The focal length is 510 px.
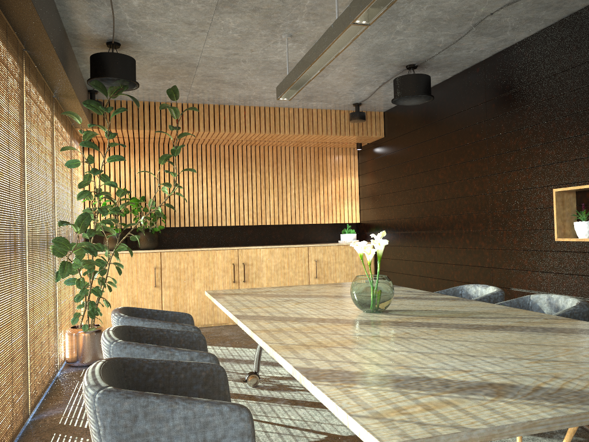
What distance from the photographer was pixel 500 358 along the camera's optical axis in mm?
2124

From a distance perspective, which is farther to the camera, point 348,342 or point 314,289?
point 314,289

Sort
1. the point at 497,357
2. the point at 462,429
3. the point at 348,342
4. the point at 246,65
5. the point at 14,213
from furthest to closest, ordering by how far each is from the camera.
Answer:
1. the point at 246,65
2. the point at 14,213
3. the point at 348,342
4. the point at 497,357
5. the point at 462,429

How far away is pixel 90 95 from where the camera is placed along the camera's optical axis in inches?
274

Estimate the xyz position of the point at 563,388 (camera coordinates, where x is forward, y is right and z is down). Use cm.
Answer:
(171, 90, 56)

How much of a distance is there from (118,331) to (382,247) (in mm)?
1755

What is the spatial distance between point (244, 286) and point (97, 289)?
297 centimetres

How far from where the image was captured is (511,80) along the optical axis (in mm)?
5678

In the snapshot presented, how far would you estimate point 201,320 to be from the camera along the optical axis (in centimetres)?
823

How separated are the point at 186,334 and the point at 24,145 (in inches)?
86.2

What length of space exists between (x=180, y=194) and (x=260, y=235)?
3377 millimetres

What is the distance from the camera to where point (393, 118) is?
835 cm

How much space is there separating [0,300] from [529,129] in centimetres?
513

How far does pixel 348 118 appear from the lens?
8541 mm

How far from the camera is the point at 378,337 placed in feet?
8.55

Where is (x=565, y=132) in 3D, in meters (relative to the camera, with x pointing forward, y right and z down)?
(4.97, 2.64, -0.86)

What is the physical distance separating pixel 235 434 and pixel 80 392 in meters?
3.60

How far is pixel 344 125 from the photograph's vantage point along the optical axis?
846 cm

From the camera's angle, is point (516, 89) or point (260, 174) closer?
point (516, 89)

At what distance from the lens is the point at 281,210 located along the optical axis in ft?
30.5

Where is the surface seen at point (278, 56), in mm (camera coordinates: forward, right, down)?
(5810, -187, -1877)

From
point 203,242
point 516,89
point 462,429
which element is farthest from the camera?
point 203,242

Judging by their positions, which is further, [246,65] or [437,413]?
[246,65]
